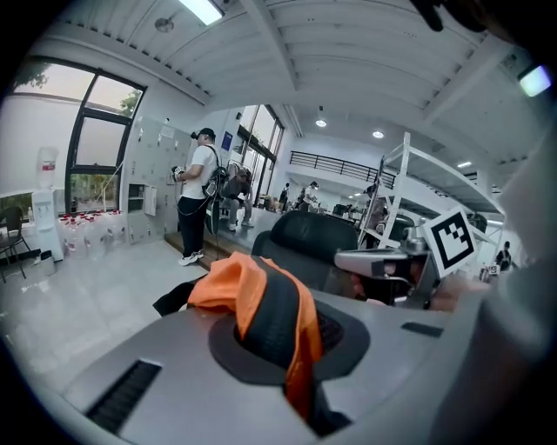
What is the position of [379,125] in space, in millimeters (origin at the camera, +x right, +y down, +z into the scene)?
(4037, -3892, 3937)

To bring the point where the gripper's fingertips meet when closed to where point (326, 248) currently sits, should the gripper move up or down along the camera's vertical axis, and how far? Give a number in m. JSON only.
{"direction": "down", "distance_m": 0.054}

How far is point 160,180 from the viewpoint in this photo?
1.585 m

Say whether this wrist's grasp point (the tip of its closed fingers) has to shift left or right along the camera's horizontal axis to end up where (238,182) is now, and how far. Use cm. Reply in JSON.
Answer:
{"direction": "left", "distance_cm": 89.1}

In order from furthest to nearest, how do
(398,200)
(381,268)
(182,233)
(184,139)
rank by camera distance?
(184,139), (182,233), (398,200), (381,268)

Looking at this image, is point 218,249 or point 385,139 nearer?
point 218,249

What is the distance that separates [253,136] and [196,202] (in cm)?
411.8

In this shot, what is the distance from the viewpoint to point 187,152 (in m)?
1.868

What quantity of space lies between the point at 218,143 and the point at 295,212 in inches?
133.22

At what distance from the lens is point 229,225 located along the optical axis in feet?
8.165

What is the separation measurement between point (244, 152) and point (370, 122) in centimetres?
519.4

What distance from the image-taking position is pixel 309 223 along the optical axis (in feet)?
1.726

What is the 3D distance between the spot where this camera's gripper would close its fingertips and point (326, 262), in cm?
43.4

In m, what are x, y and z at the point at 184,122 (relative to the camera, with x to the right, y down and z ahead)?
(-1.906, -1.954, 1.899)

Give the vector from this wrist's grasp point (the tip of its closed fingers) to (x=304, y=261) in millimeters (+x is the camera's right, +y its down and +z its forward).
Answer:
(92, 124, 434)

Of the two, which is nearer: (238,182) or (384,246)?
(384,246)

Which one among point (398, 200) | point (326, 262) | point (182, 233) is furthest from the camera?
point (182, 233)

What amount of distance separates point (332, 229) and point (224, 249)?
179.1 cm

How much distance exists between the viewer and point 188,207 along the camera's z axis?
132.0 centimetres

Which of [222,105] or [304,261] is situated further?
[222,105]

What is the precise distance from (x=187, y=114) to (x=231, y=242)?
273.2 cm

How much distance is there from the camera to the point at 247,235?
2490 millimetres

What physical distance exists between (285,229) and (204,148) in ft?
4.391

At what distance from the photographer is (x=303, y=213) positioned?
1.817 ft

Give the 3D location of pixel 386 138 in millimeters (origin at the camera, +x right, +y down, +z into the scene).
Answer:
(4792, -3688, 4395)

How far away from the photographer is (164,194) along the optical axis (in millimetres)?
1709

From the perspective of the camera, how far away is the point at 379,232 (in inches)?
46.87
